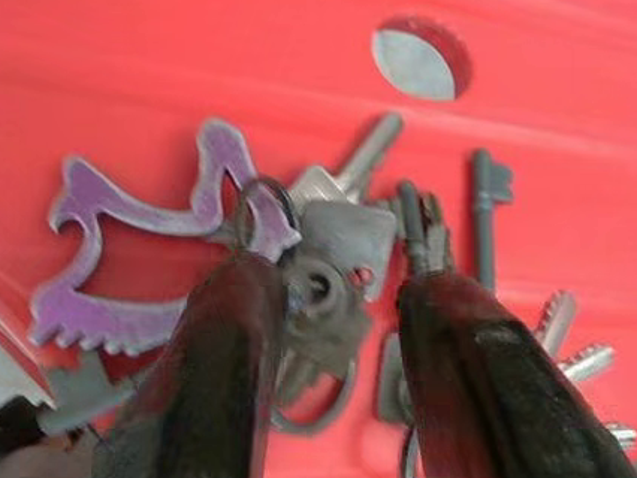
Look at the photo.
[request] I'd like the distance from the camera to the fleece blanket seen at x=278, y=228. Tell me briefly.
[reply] I can't tell, because I don't see any fleece blanket.
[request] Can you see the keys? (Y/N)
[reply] Y
